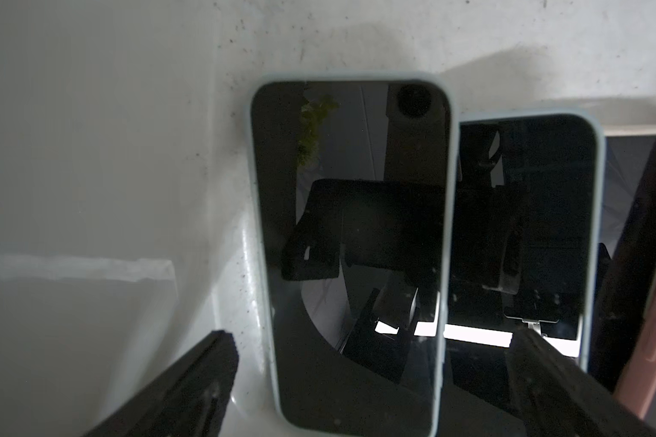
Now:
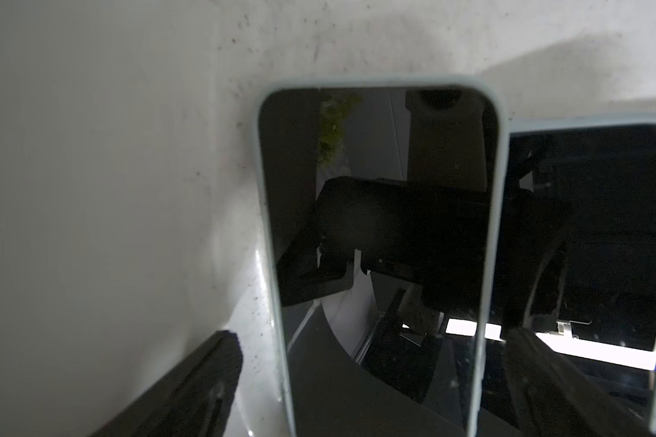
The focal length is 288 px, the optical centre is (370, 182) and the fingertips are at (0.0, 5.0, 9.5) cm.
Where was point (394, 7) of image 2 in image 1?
[367, 19]
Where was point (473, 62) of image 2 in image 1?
[433, 66]
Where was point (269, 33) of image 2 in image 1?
[261, 36]
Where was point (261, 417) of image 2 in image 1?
[246, 391]
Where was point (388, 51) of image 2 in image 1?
[363, 54]
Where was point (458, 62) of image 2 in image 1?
[421, 65]
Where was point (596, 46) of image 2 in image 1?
[529, 56]
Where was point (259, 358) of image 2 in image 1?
[245, 334]
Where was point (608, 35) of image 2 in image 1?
[537, 47]
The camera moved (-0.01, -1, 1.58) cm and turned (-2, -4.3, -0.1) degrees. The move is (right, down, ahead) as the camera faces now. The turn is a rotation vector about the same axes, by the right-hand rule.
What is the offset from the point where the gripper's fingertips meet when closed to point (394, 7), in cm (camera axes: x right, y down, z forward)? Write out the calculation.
Match in image 1: (367, 19)
Lens distortion: small
Corrected for the turn = (367, 19) rotated by (2, 4.3, 0.1) degrees = (389, 5)
Disparity in x = 389 - 394 = -5 px, too small to triangulate
Estimated depth ~ 8.5 cm
Right of the camera ~ 0.7 cm
Down from the camera ~ -4.8 cm
Offset = (right, down, depth) - fingertips = (0.7, -4.8, 8.5) - (0.0, 5.0, 9.5) = (0.7, -9.8, -1.0) cm
Between the fingers? no
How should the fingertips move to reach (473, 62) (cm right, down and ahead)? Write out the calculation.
Match in image 1: (433, 66)
Lens distortion: small
Corrected for the turn = (433, 66) rotated by (2, 4.3, 0.1) degrees = (457, 52)
Disparity in x = 457 - 473 = -16 px
Pixels from centre = 457 - 370 = 87 px
Depth = (focal length * move right - pixels from centre * move ahead) / disparity = (288 * (-0.01) - 87 * 1.58) / (-16) = (-2.88 - 137.46) / (-16) = -140.34 / (-16) = 8.8 cm
Right of the camera ~ 3.1 cm
Down from the camera ~ -3.4 cm
Offset = (right, down, depth) - fingertips = (3.1, -3.4, 8.8) - (0.0, 5.0, 9.5) = (3.1, -8.4, -0.7) cm
Between the fingers? no
